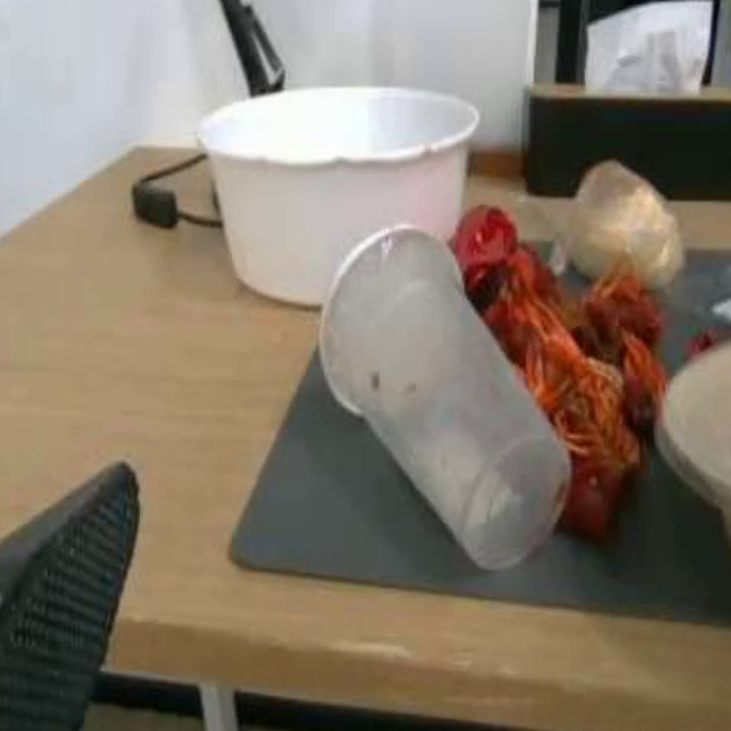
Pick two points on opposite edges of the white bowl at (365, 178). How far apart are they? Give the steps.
Actual size ~ 18.2 cm
Opposite edges: (223, 218), (466, 151)
Size in the image = sqrt((466 - 223)**2 + (218 - 151)**2) = 252 px
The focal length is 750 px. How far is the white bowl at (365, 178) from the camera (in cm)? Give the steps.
Depth = focal length * actual size / size in the image = 750 * 18.2 / 252 = 54.2 cm
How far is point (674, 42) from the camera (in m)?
0.754
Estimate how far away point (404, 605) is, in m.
0.321
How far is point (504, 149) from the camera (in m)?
0.834
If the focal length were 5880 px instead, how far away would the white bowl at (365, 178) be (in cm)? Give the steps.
Depth = focal length * actual size / size in the image = 5880 * 18.2 / 252 = 424.7 cm
